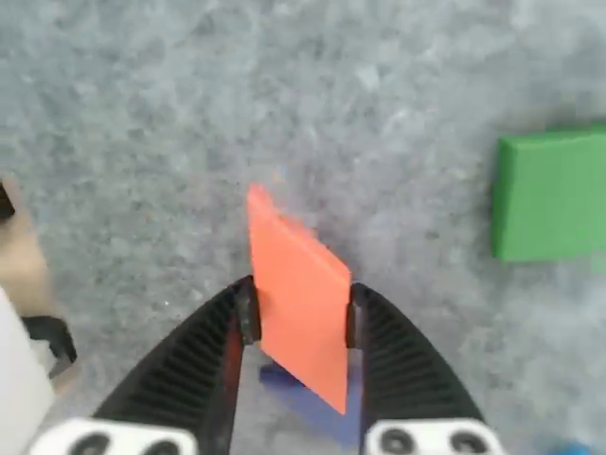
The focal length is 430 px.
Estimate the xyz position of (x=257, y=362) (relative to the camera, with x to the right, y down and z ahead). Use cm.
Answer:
(-1.6, 5.2, 16.1)

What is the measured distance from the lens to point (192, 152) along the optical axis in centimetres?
12.2

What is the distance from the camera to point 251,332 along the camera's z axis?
0.120 metres

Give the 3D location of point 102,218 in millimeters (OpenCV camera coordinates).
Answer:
(-59, -1, 130)

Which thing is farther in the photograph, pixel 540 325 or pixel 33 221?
pixel 540 325

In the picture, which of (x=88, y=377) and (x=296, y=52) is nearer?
(x=296, y=52)

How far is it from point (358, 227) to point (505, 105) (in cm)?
5.5

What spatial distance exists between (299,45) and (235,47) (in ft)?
0.054

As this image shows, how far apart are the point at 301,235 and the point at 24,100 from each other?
8.1cm

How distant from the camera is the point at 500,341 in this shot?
16.5 centimetres

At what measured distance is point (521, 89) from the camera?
0.393ft

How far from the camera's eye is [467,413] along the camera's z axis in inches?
3.18

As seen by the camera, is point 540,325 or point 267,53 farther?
point 540,325

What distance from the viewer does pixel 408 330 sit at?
4.16 inches

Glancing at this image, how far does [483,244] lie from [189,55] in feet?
0.353

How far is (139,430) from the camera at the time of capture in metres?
0.073

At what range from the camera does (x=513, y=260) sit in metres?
0.138

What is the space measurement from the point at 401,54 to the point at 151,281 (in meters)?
0.102

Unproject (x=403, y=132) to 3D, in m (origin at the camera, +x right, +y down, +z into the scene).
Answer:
(0.030, -0.026, 0.123)

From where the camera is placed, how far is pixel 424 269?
0.483ft

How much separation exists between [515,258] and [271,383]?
0.098 meters
